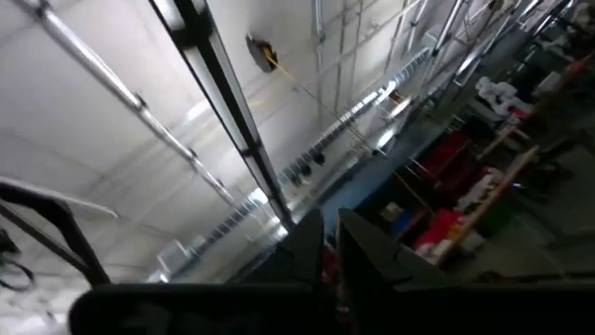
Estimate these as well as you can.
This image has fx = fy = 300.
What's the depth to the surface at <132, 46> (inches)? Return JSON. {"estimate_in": 70.0}
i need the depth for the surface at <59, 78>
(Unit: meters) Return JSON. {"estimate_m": 1.638}
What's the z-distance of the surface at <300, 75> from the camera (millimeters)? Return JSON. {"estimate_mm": 2947}
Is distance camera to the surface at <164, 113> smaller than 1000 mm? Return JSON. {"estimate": false}
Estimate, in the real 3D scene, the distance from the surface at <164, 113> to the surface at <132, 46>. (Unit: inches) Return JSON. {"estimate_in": 22.8}
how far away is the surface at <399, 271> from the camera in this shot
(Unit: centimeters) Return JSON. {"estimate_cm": 6.2}
